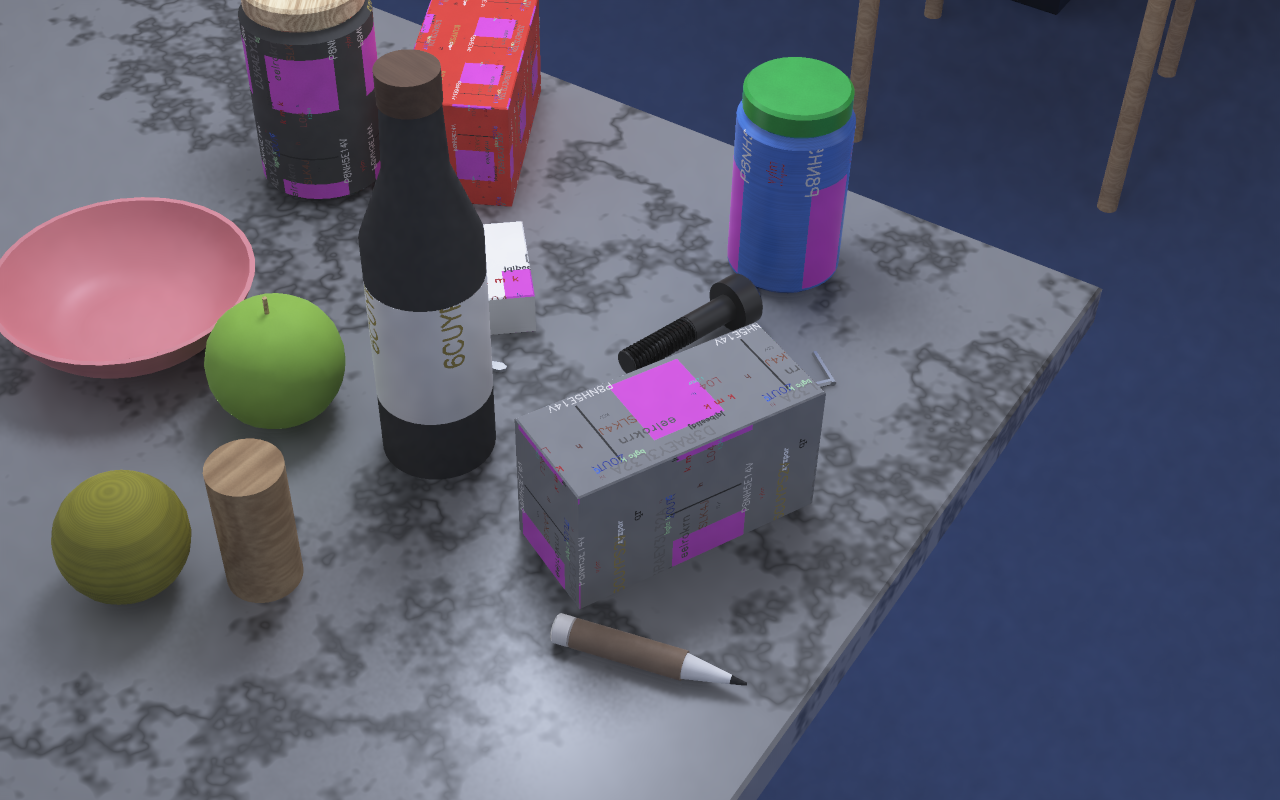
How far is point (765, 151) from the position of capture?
943 mm

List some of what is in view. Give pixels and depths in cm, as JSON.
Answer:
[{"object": "ball", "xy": [121, 537], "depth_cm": 79.4}, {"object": "jar", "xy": [790, 173], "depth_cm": 94.6}]

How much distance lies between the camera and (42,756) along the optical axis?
0.773 metres

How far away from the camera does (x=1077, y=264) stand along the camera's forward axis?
2346 mm

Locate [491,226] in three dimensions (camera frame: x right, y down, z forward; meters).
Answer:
(-0.087, -0.101, 1.010)

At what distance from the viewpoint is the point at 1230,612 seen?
191.1 cm

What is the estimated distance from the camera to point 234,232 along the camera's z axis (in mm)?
984

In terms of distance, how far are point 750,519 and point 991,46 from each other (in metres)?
2.029

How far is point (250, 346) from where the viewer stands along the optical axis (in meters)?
0.879

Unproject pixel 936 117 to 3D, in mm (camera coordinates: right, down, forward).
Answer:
(444, -423, 2592)

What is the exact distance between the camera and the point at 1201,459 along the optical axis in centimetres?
208.2

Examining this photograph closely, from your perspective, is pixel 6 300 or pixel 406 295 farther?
pixel 6 300

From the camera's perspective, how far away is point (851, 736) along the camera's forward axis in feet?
5.851

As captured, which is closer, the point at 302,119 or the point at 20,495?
the point at 20,495

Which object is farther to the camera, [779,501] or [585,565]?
[779,501]

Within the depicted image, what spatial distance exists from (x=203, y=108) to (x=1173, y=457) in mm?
1351

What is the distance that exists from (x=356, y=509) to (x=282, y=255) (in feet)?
0.705

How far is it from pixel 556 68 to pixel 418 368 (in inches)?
74.43
